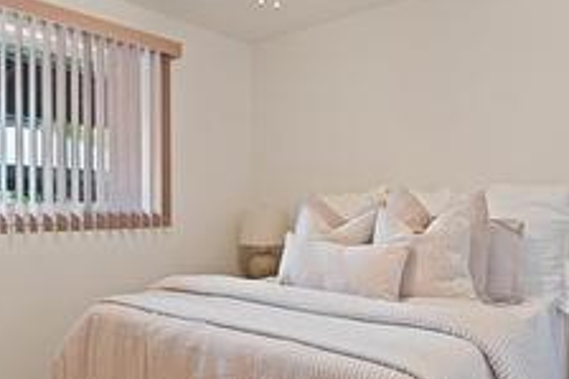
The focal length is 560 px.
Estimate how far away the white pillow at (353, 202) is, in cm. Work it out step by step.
Edge pixels: (320, 199), (388, 188)
Physical size ≈ 38.7 cm
Size in pixels = √((388 − 320)² + (199 − 188)²) = 69 px
Depth = focal length × physical size / size in pixels = 560 × 38.7 / 69 = 314.1 cm
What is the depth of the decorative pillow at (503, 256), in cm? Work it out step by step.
Edge pixels: (509, 219), (505, 303)
Physical size ≈ 37.4 cm
Size in pixels = √((509 − 505)² + (303 − 219)²) = 84 px
Depth = focal length × physical size / size in pixels = 560 × 37.4 / 84 = 249.3 cm
